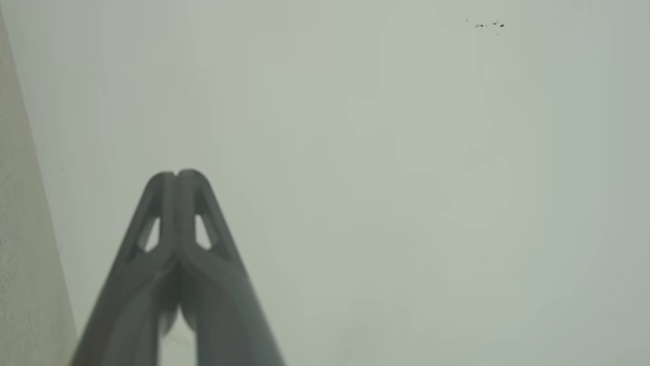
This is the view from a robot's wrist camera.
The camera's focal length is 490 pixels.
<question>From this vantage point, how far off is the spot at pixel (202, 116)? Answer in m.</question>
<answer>I'd say 0.612 metres.</answer>
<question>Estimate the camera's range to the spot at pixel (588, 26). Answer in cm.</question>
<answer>Roughly 66.7 centimetres from the viewpoint.</answer>
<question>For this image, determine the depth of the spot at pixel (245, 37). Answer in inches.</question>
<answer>Looks like 22.1 inches.</answer>
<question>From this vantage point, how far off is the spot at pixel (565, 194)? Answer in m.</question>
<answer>I'd estimate 0.850 metres.</answer>
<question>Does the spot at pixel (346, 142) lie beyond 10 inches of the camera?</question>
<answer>Yes.</answer>
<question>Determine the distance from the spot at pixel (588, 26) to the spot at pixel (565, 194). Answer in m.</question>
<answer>Best guess: 0.281 metres.</answer>
